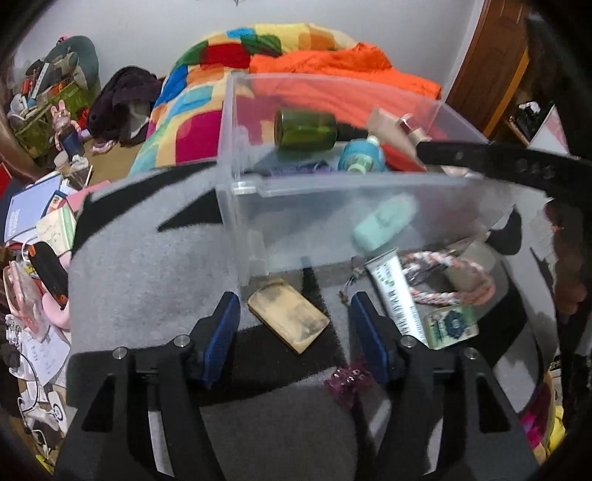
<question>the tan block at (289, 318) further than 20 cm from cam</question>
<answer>no</answer>
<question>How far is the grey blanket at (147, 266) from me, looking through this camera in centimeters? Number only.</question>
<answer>12</answer>
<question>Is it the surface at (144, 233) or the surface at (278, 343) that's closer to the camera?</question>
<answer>surface at (278, 343)</answer>
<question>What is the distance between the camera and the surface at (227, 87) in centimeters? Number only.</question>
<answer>13</answer>
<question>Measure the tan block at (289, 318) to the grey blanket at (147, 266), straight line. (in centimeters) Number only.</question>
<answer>9</answer>
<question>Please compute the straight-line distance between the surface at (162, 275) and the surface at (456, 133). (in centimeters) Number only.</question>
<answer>32</answer>
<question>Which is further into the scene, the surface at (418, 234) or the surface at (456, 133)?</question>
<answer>surface at (456, 133)</answer>
